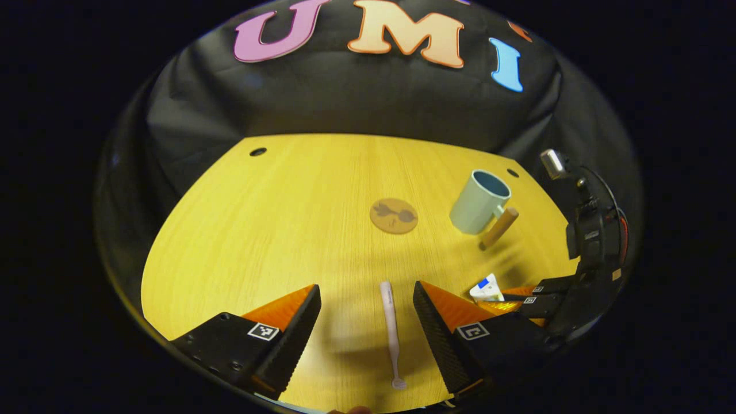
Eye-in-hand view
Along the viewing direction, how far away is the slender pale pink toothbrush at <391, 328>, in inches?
6.7 in
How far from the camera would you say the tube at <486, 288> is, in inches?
6.9 in
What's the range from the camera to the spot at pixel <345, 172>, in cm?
40.7 cm
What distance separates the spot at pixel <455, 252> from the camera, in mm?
278 mm
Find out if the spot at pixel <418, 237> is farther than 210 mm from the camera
yes
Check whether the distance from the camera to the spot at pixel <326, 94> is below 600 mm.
yes
